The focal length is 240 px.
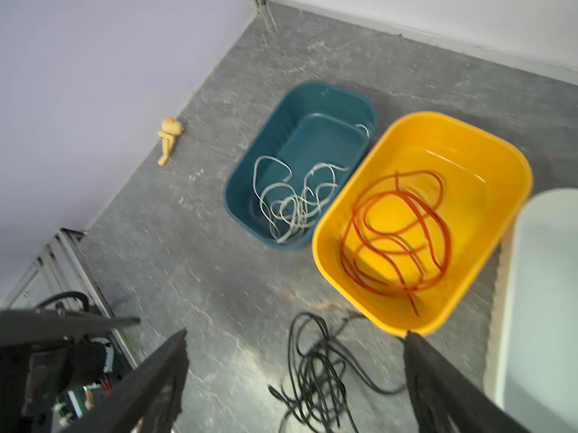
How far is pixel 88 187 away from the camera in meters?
0.564

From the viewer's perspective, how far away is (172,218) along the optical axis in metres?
0.488

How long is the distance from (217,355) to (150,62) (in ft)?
1.853

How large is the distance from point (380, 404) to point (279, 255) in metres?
0.219

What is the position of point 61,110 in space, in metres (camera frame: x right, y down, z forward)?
(-0.428, -0.187, 0.463)

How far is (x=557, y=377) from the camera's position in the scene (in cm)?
25.1

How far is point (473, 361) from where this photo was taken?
10.95 inches

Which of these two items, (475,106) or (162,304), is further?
(162,304)

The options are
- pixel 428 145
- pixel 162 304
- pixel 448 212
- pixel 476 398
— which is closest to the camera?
pixel 476 398

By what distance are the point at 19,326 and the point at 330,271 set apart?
0.271 meters

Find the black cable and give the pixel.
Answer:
(315, 371)

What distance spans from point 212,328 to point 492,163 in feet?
1.469

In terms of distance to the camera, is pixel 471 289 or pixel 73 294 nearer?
pixel 471 289

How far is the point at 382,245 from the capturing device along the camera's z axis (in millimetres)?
338

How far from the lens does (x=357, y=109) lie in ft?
1.203

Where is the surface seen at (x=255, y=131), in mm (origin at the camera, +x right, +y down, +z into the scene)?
(-65, -159, 480)

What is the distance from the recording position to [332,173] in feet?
1.293

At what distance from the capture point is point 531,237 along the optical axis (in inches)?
11.22
